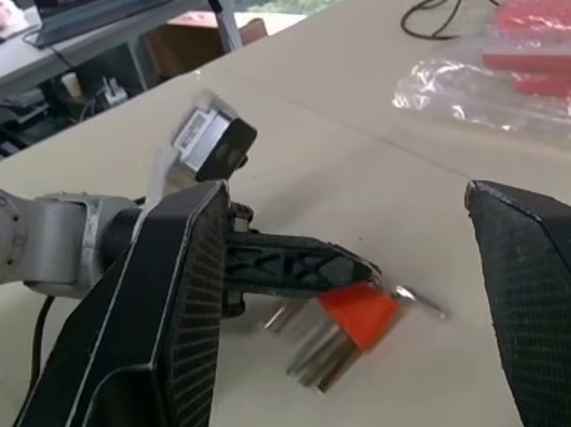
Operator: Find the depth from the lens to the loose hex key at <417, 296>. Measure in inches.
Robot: 12.3 in
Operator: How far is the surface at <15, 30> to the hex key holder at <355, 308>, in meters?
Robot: 1.550 m
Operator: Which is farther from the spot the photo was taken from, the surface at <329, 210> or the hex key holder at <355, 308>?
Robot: the surface at <329, 210>
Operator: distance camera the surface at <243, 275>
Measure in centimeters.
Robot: 27.8 cm
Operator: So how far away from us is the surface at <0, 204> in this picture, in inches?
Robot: 11.4 in
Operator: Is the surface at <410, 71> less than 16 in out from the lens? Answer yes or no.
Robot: no
